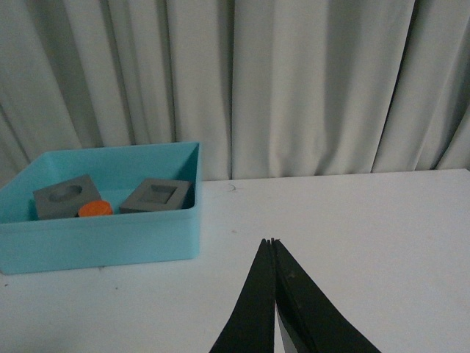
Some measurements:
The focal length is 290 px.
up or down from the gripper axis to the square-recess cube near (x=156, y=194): down
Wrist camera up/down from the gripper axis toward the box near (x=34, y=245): down
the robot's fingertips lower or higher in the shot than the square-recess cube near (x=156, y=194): lower
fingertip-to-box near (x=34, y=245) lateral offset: 29.2 cm left
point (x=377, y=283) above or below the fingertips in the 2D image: below
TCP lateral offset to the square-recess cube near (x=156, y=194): 14.1 cm left
